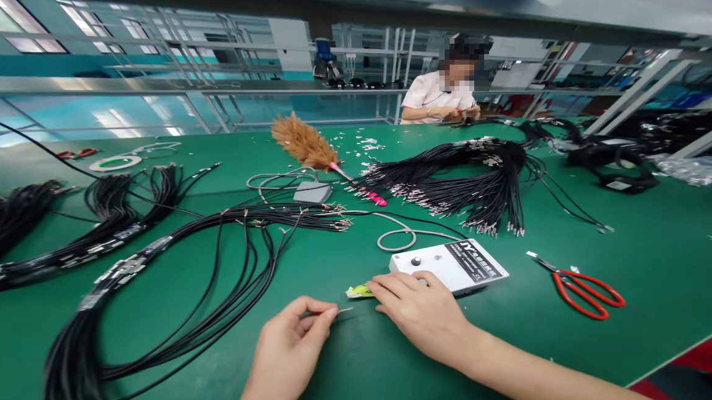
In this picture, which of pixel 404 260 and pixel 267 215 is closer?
pixel 404 260

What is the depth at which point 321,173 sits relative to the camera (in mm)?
618

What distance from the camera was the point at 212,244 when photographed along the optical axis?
391 mm

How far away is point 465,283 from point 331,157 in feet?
1.816

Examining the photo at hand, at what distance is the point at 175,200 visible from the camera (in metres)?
0.531

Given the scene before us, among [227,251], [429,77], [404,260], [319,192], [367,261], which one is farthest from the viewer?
[429,77]

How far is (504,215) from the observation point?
429 millimetres

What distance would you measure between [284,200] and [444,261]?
400mm

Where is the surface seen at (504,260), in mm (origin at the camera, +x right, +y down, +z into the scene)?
(294, 157, 351)

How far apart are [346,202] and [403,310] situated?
0.338 meters

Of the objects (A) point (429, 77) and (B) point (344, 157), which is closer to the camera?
(B) point (344, 157)

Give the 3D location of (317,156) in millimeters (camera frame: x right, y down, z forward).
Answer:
(-118, -184, 636)

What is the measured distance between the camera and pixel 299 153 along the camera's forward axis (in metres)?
0.698

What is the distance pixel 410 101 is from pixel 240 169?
1.016m

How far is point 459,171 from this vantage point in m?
0.632

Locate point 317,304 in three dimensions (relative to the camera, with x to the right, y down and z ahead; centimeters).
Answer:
(-4.5, 16.7, 23.3)

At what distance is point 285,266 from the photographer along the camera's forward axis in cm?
45.9

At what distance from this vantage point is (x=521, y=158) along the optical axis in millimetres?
533

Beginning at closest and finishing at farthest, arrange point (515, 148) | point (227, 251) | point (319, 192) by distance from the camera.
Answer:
point (227, 251) → point (319, 192) → point (515, 148)

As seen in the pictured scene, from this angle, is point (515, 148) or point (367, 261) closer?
point (367, 261)

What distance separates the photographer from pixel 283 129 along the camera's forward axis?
78.1cm

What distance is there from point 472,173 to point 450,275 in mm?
517

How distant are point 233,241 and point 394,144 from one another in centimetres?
72.5
